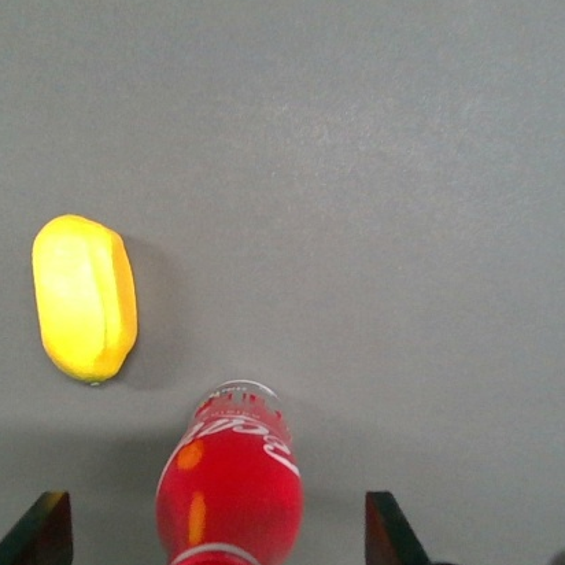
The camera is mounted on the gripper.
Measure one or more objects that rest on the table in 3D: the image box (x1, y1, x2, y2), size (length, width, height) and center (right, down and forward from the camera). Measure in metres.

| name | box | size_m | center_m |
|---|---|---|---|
| yellow soap bar | [33, 214, 137, 383] | [0.075, 0.040, 0.050] | [-0.091, 0.008, 0.252] |

